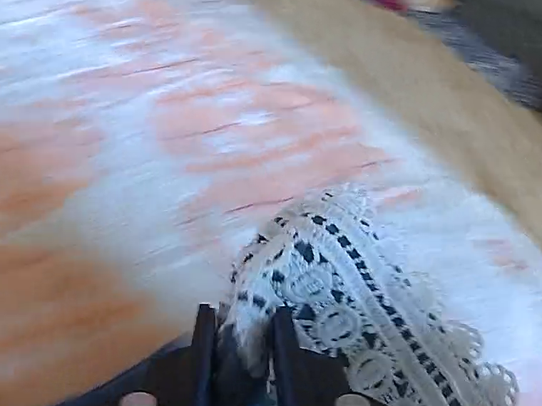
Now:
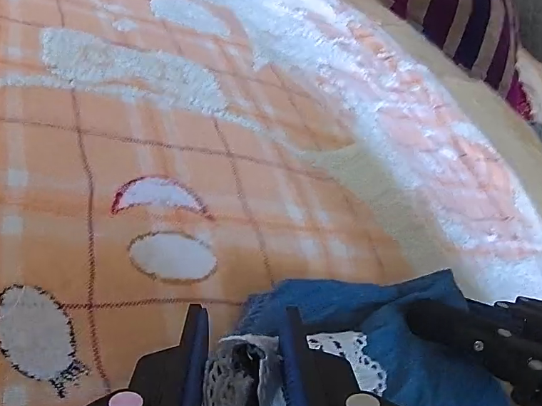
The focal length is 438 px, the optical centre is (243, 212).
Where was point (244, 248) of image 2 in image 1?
out of view
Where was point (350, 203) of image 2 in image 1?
[70, 278]
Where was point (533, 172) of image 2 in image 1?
[408, 76]
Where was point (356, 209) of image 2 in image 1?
[79, 283]
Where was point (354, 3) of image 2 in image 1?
out of view
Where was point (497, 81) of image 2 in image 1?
out of view
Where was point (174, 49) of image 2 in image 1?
out of view
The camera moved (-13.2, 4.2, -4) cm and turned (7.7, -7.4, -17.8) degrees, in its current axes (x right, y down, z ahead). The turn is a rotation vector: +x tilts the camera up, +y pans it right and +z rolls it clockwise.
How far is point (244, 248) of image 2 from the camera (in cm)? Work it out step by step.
Match in image 1: out of view, so can't triangulate
Depth ≈ 18.5 cm
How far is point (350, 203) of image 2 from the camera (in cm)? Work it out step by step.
Match in image 1: (70, 278)
Lens distortion: too large to triangulate
Depth ≈ 25.0 cm
